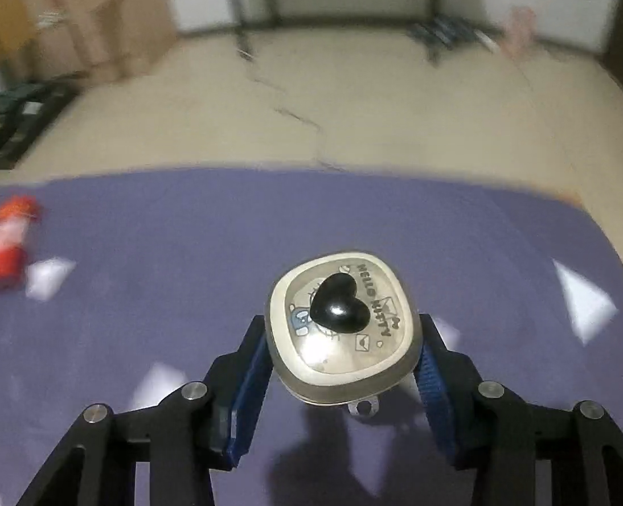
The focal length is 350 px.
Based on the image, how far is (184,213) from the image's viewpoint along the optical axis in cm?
27.0

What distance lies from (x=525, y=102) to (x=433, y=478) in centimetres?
134.0

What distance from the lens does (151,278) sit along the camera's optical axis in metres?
0.24

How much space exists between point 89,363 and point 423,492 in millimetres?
234

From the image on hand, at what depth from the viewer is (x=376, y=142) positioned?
3.218 feet

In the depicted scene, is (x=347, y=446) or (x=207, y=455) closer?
(x=207, y=455)

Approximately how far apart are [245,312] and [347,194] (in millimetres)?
112

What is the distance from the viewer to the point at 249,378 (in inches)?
3.50

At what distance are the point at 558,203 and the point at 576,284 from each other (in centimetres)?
7.5

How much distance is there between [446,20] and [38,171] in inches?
79.52

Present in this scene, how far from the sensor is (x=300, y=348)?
0.10 metres

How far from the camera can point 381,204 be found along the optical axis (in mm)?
249

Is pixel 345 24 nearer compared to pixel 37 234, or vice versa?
pixel 37 234

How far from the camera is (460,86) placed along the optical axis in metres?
1.12

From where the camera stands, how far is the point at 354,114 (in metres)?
1.07

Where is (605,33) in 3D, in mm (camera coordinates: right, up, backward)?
(1591, 1187, -1129)

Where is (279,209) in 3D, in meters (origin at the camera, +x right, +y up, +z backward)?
(-0.024, 0.032, -0.258)

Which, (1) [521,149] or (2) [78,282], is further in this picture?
(1) [521,149]

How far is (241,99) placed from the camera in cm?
120.4

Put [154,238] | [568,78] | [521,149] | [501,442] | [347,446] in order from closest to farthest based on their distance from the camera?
1. [501,442]
2. [347,446]
3. [154,238]
4. [521,149]
5. [568,78]

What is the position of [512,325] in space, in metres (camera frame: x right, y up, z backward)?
(0.121, -0.046, -0.187)

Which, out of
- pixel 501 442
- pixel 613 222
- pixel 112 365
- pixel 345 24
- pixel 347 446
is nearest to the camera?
pixel 501 442

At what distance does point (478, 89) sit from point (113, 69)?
1775 mm
